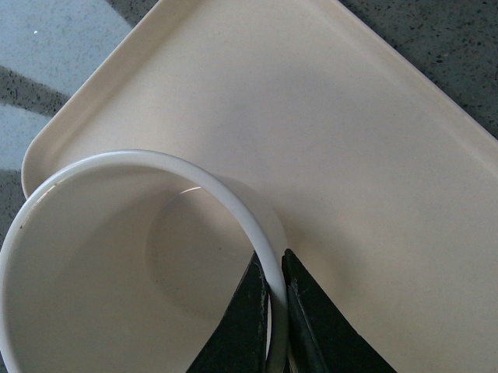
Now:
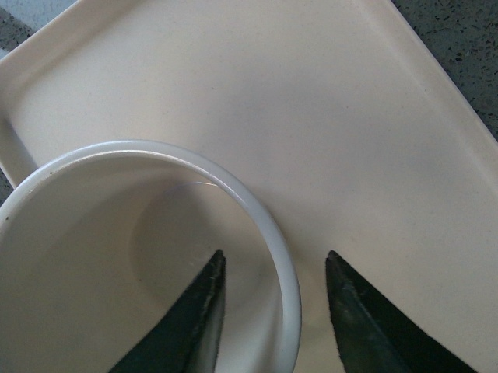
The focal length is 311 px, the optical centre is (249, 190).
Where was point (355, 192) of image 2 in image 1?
[364, 199]
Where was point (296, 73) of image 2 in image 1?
[291, 101]
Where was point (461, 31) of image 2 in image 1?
[437, 35]
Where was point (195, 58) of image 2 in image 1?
[199, 104]
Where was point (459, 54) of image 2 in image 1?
[439, 56]
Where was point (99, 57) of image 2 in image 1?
[117, 118]
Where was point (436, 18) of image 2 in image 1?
[411, 28]
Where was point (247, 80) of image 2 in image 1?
[248, 115]
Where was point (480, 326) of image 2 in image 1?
out of view
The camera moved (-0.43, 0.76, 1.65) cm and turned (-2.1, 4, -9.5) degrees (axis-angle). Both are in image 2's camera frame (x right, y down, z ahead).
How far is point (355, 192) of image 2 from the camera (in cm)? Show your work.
In image 1: (364, 199)
Lens distortion: small
With the camera's turn undone = (364, 199) rotated by (2.1, -4, 9.5) degrees = (338, 204)
Parallax in x = 338 − 355 = -17 px
Pixels from centre = 338 − 249 = 89 px
Depth = (focal length × move right − pixels from centre × move ahead) ÷ parallax = (311 × (-0.43) − 89 × 1.65) ÷ (-17) = (-133.73 − 146.85) ÷ (-17) = -280.58 ÷ (-17) = 16.5 cm
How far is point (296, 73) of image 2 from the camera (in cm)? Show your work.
In image 1: (291, 101)
Lens distortion: small
With the camera's turn undone = (291, 101) rotated by (2.1, -4, 9.5) degrees = (285, 96)
Parallax in y = 96 − 73 = 23 px
Pixels from centre = 96 − 190 = -94 px
Depth = (focal length × move down − pixels from centre × move ahead) ÷ parallax = (311 × 0.76 − (-94) × 1.65) ÷ 23 = (236.36 − (-155.1)) ÷ 23 = 391.46 ÷ 23 = 17.0 cm
